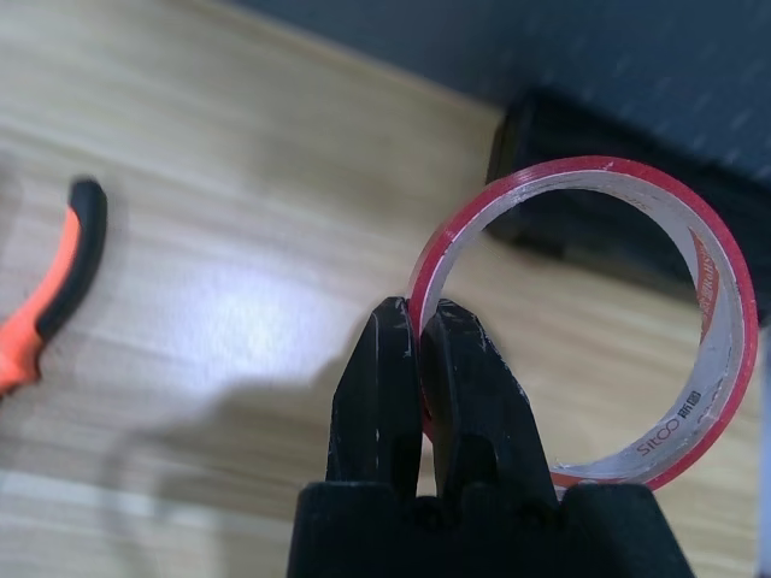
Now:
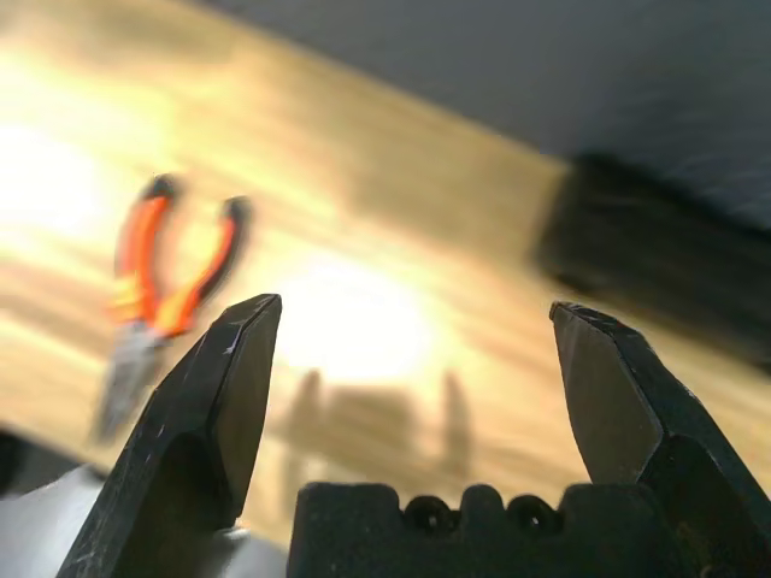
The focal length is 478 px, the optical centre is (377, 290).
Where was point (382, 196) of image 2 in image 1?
[292, 162]
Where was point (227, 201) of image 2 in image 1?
[69, 182]
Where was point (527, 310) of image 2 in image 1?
[487, 285]
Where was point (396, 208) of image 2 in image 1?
[313, 176]
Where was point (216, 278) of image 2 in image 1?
[71, 295]
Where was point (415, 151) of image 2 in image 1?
[326, 102]
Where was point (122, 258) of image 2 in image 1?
out of view
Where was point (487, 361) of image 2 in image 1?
hidden
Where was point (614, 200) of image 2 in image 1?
[573, 143]
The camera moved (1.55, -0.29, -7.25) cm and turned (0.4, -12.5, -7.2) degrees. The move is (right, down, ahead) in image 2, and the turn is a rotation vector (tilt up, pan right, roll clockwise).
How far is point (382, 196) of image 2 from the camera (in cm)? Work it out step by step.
Same point in image 1: (292, 162)
Lens distortion: small
Without the rotation = (292, 162) rotated by (-0.4, 12.5, 7.2) degrees = (413, 164)
Disparity in y = 164 - 196 = -32 px
Pixels from centre = 164 - 290 = -126 px
Depth = (focal length × move down - pixels from centre × move ahead) / disparity = (478 × (-0.29) - (-126) × (-7.25)) / (-32) = (-138.62 - 913.5) / (-32) = -1052.12 / (-32) = 32.9 cm
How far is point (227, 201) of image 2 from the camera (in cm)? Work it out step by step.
Same point in image 1: (69, 182)
Lens distortion: small
Without the rotation = (69, 182) rotated by (-0.4, 12.5, 7.2) degrees = (214, 168)
Disparity in y = 168 - 201 = -33 px
Pixels from centre = 168 - 290 = -122 px
Depth = (focal length × move down - pixels from centre × move ahead) / disparity = (478 × (-0.29) - (-122) × (-7.25)) / (-33) = (-138.62 - 884.5) / (-33) = -1023.12 / (-33) = 31.0 cm
